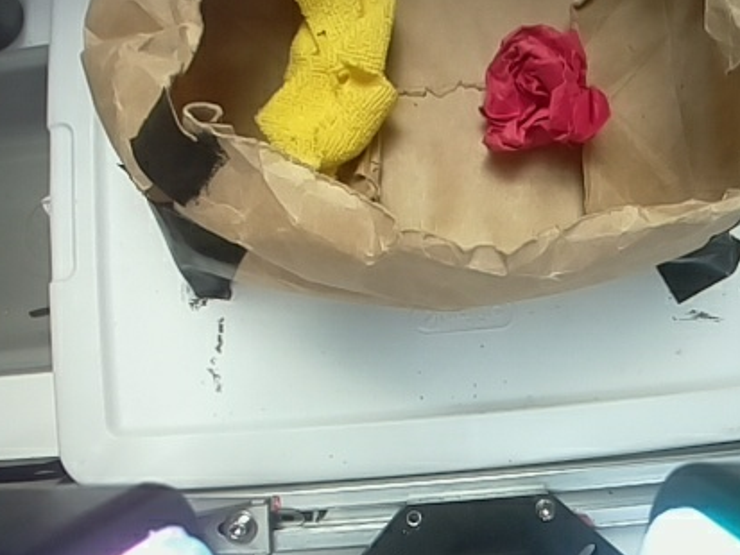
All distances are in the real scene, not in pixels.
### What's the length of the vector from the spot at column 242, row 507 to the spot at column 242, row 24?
24.7 centimetres.

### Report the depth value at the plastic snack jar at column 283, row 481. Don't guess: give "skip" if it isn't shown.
skip

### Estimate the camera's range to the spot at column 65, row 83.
32.8 centimetres.

